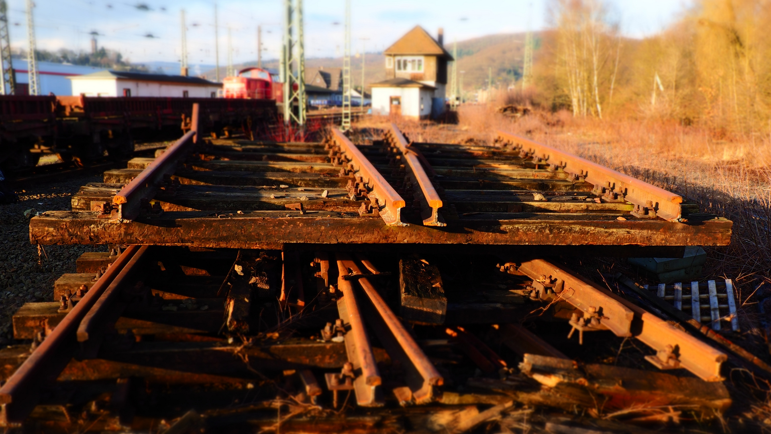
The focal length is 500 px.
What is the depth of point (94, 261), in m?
3.971
